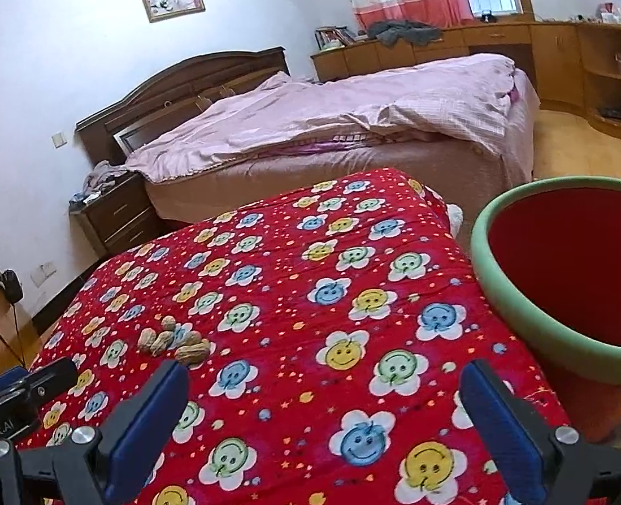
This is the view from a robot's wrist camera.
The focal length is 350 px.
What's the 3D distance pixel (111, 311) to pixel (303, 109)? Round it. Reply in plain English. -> Measured point to point, pixel (111, 311) and pixel (303, 109) are 155 cm apart.
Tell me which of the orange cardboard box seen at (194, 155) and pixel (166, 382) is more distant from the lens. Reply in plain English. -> I'd need a view that shows the orange cardboard box, and this one doesn't.
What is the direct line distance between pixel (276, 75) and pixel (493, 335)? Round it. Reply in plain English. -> The distance from pixel (276, 75) to pixel (493, 335) is 316 cm.
